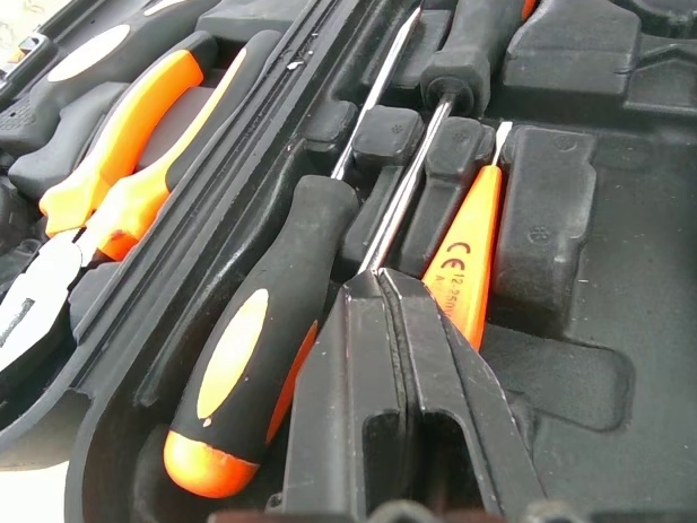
Comparing the spot at x=342, y=64 and the small orange tester screwdriver located at x=469, y=244, the smaller distance from the camera belongs to the small orange tester screwdriver located at x=469, y=244.
The distance between the lens and the long screwdriver located at x=277, y=317 is 4 in.
The spot at x=5, y=76 has a depth from the camera of 7 in.
Looking at the spot at x=546, y=37 and the spot at x=129, y=455, the one further back is the spot at x=546, y=37.
The spot at x=520, y=330 sits 4 in from the camera.
The distance from the camera to the spot at x=87, y=428 is 4 in.
